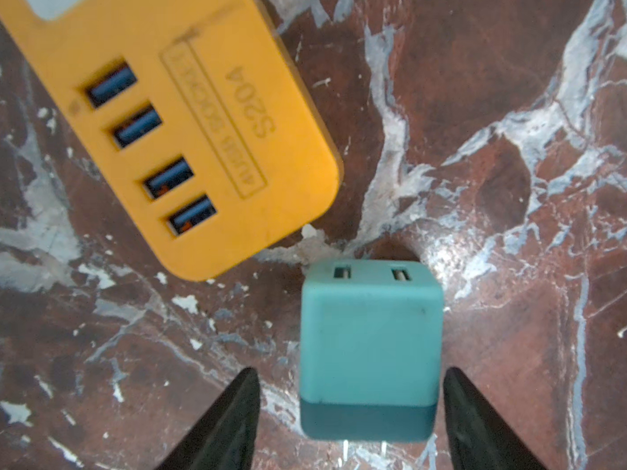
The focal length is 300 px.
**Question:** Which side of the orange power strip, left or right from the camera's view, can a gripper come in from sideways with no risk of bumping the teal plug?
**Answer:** left

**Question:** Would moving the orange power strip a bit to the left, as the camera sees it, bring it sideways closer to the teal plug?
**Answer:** no

